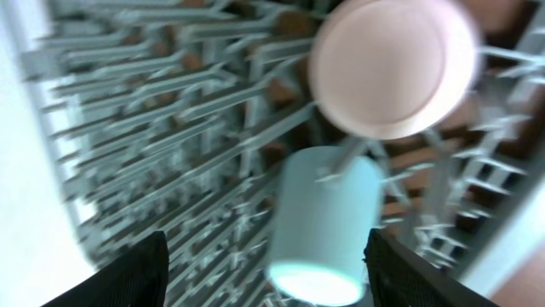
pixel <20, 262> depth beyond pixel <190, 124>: 14.1 centimeters.
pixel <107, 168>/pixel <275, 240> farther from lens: Pixel <107, 168>.
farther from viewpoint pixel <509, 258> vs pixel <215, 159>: Pixel <215, 159>.
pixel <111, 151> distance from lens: 40.9 centimeters.
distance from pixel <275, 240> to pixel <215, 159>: 9.9 centimeters.
